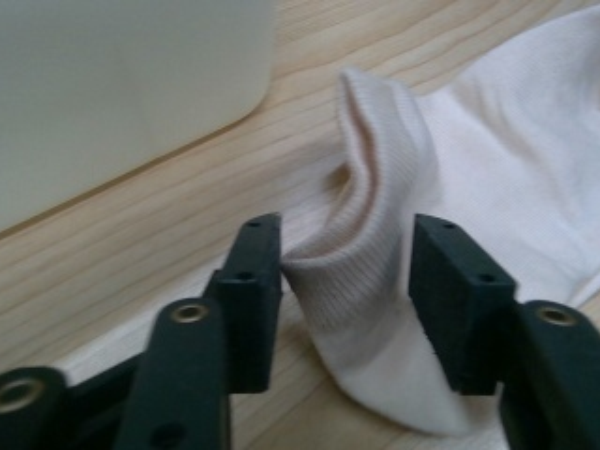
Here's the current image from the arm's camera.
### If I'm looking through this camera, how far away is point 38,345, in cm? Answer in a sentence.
From the viewpoint of this photo, point 38,345 is 10.7cm away.

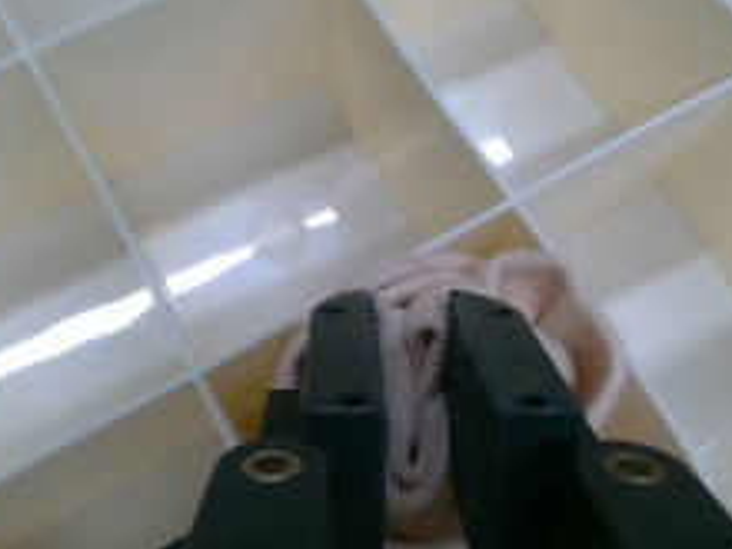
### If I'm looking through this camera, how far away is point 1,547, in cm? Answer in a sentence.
From the viewpoint of this photo, point 1,547 is 12.9cm away.

